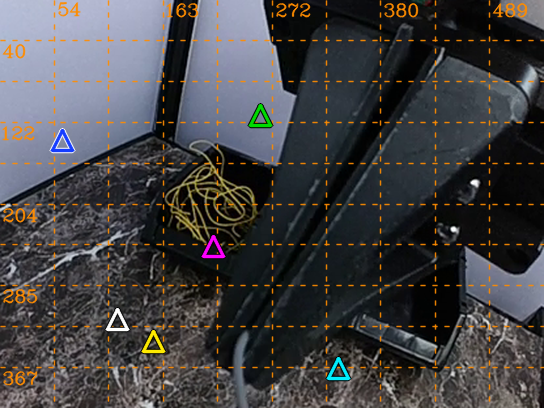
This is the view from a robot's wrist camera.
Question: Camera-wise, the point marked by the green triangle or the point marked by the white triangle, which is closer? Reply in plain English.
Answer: The point marked by the white triangle is closest.

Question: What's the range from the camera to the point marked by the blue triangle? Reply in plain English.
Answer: Close to 606 mm.

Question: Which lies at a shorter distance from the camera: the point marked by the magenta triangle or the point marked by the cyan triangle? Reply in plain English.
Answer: It's the point marked by the cyan triangle.

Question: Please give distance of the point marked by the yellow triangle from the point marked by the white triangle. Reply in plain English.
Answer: Around 46 mm.

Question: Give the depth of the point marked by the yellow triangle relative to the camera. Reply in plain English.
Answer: It's about 411 mm away.

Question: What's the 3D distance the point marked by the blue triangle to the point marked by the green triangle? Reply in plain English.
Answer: Roughly 320 mm in a straight line.

